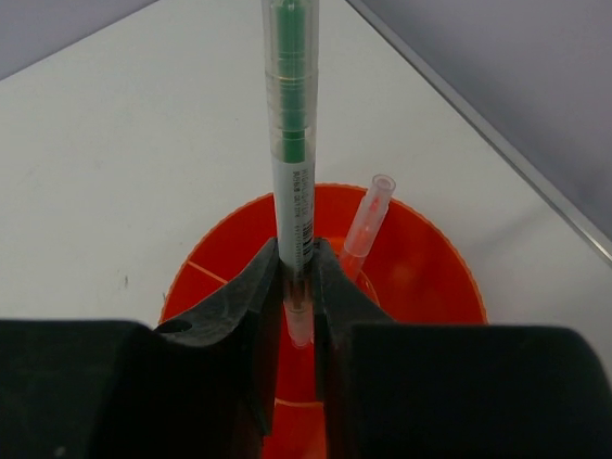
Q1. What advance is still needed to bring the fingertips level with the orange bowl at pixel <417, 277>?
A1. About 2 cm.

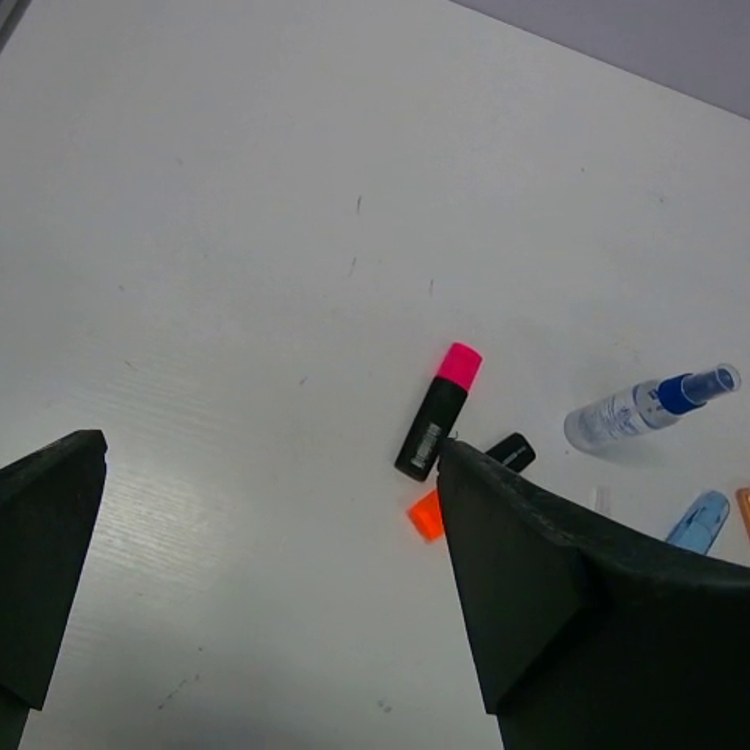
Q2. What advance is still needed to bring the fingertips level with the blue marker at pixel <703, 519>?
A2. About 12 cm.

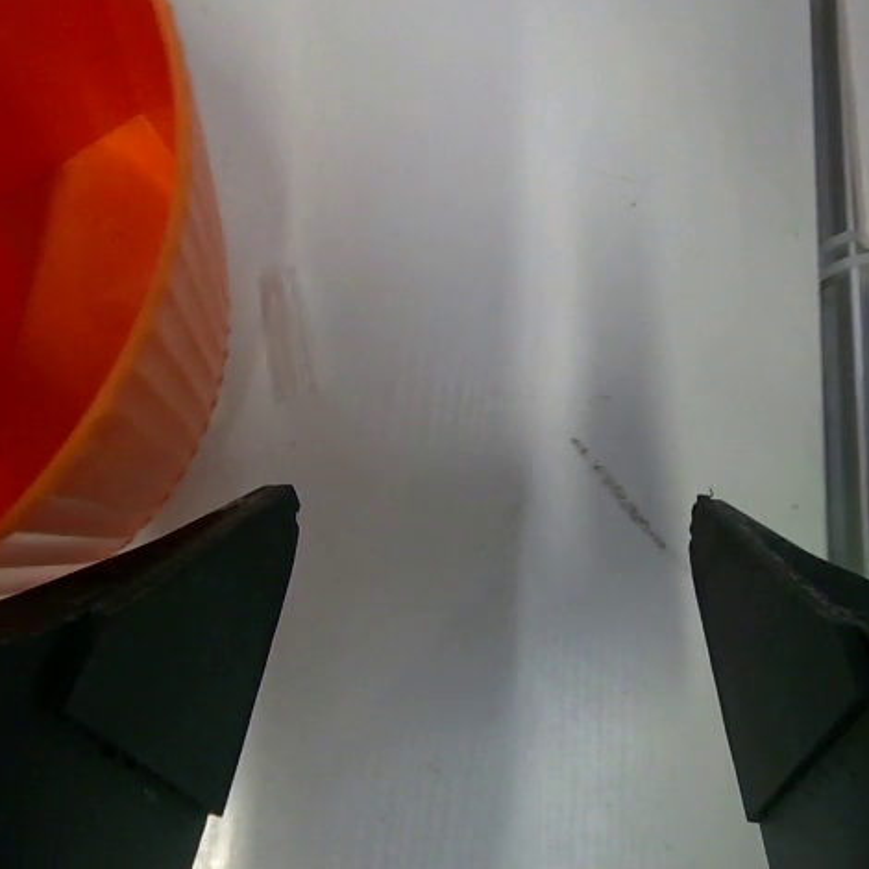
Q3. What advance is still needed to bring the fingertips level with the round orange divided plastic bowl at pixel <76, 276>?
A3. About 6 cm.

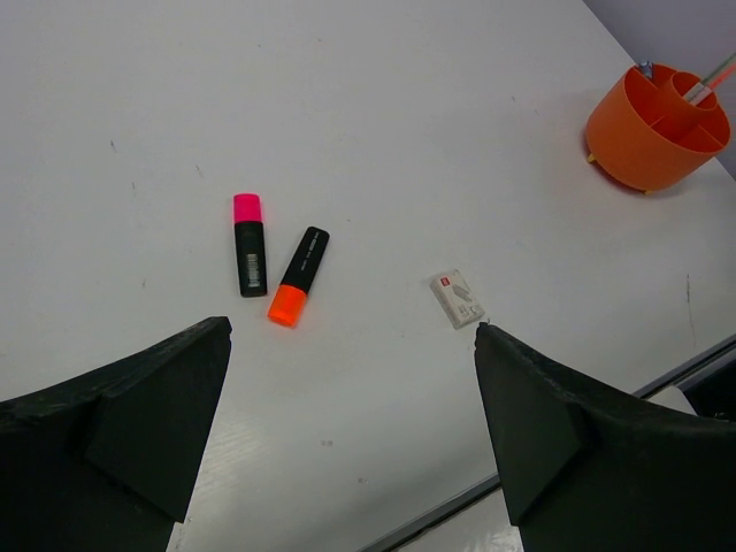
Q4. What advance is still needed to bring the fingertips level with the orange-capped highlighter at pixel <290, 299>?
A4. About 16 cm.

